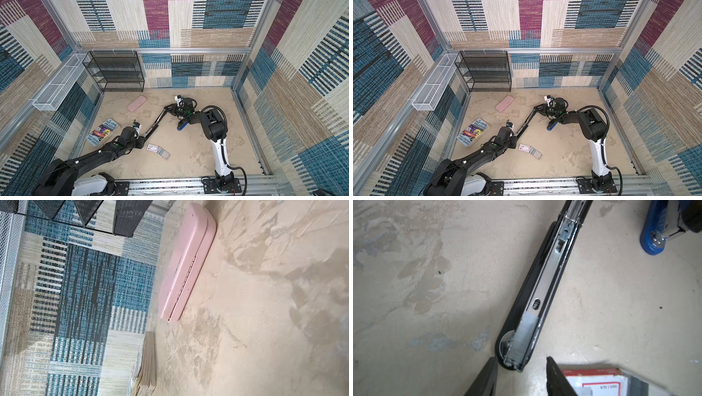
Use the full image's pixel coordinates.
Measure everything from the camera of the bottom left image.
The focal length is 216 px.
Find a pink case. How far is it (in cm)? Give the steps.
Pixel: (188, 262)
Edges: (166, 320), (205, 207)
Apparent size = √((205 − 166)² + (320 − 207)²) = 120 px
Real size ≈ 16.3 cm
Distance = focal length × real size ÷ apparent size = 216 × 16.3 ÷ 120 = 29.3 cm
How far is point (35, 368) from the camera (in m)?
0.611
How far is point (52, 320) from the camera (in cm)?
61.1
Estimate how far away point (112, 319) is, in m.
0.664
